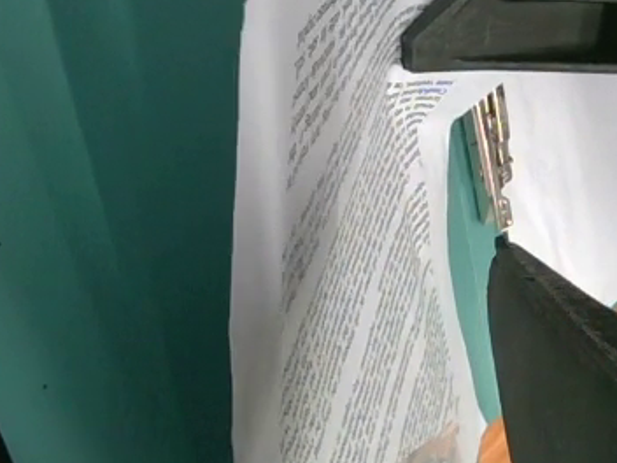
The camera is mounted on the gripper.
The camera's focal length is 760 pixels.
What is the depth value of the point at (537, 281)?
118 mm from the camera.
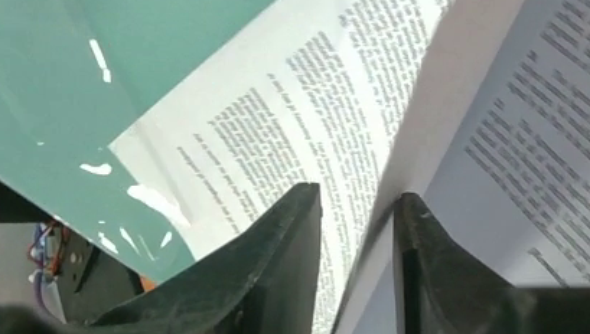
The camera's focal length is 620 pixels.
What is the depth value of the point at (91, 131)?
320 mm from the camera.
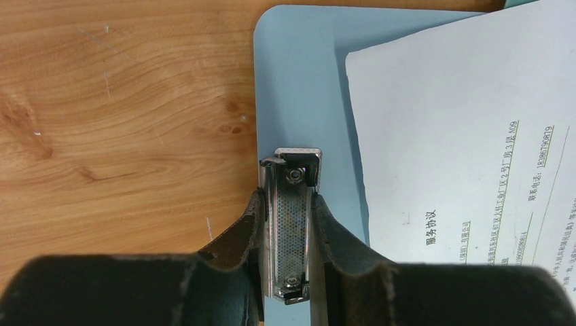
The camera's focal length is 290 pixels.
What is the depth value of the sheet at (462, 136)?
145 mm from the camera.
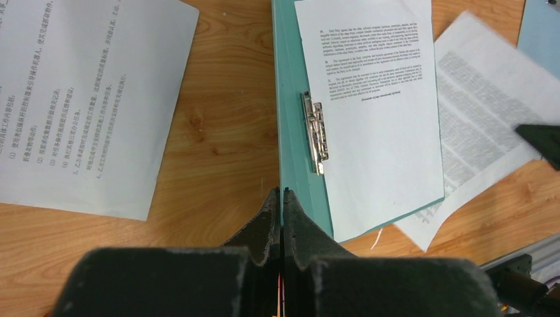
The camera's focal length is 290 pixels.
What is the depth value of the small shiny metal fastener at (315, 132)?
329 mm from the camera.
